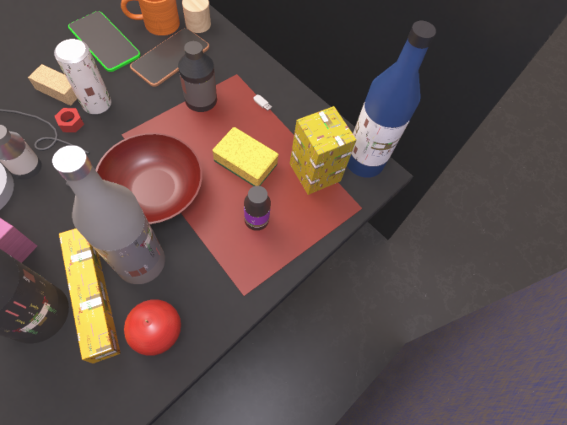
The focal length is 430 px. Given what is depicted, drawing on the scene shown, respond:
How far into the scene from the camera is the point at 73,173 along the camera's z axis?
1.345 ft

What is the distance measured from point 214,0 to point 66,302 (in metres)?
1.112

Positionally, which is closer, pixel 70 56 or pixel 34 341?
pixel 34 341

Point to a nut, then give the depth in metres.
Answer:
[67, 115], 0.781 metres

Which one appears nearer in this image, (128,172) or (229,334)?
(229,334)

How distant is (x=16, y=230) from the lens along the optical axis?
621mm

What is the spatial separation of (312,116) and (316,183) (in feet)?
0.386

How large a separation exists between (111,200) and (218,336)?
0.275 metres

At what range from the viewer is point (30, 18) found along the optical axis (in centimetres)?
89.0

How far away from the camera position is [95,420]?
0.583 metres

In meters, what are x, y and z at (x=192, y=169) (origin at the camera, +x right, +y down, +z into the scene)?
(-0.156, -0.075, 0.733)

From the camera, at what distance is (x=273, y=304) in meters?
0.668

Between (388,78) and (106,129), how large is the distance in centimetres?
51.0

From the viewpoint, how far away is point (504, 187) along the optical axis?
164.7 cm

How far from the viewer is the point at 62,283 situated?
25.94 inches

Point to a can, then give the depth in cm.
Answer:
(83, 75), 70.8 cm

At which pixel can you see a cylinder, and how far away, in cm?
(197, 15), 86.7 cm

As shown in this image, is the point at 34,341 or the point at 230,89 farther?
the point at 230,89

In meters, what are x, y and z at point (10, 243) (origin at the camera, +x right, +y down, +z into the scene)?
(-0.396, 0.045, 0.623)

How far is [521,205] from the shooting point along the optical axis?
1.618 metres

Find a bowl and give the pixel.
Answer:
[154,173]
